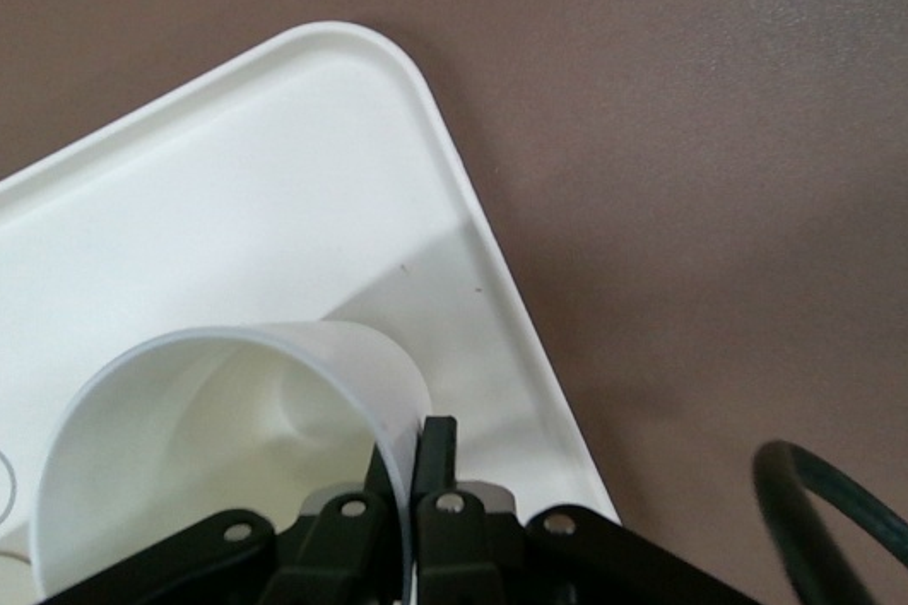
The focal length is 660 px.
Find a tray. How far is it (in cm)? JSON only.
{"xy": [291, 187], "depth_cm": 20.9}
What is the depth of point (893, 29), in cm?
18.5
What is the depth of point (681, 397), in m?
0.197
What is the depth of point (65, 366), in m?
0.224
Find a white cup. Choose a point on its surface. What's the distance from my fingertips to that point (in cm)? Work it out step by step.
Where the fingertips would meet: pixel (416, 452), depth ≈ 16.4 cm
White cup: pixel (207, 421), depth ≈ 18.7 cm
Ahead = object depth - fingertip depth = 18.7 - 16.4 = 2.3 cm
Right of the fingertips ≈ -6.1 cm
Down from the fingertips ≈ 0.0 cm
Total distance = √(ahead² + right² + down²) = √(2.3² + (-6.1)² + 0.0²) = 6.5 cm
